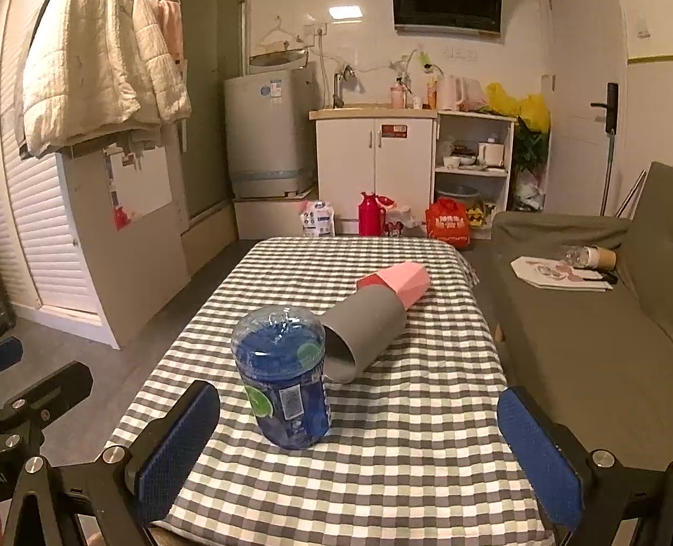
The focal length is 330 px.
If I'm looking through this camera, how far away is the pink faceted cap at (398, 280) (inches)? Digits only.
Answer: 16
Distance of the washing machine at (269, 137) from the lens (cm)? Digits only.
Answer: 185
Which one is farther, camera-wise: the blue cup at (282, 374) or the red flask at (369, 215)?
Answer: red flask
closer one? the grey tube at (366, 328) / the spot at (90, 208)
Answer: grey tube at (366, 328)
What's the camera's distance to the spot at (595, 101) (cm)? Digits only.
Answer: 112
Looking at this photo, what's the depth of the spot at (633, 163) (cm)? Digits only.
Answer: 89
